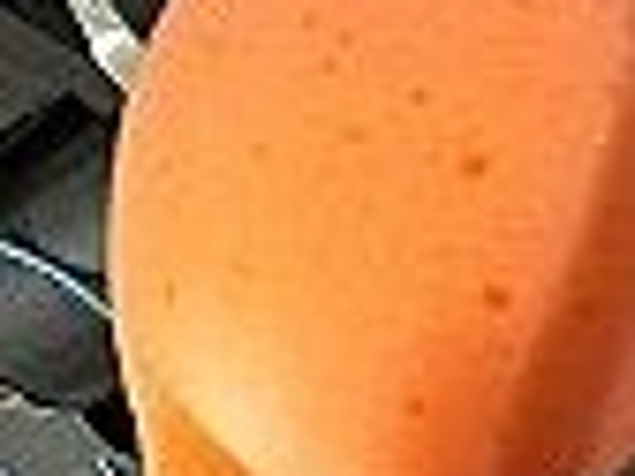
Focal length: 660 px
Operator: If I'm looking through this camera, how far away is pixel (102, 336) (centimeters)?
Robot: 24.8 centimeters.
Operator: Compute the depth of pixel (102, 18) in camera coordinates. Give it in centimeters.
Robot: 18.6 centimeters.
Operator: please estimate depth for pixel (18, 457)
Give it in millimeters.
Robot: 393 millimeters.
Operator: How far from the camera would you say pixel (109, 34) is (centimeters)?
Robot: 18.6 centimeters.
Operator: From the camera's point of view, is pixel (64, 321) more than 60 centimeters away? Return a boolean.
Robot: False
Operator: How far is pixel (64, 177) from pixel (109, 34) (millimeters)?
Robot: 61 millimeters.
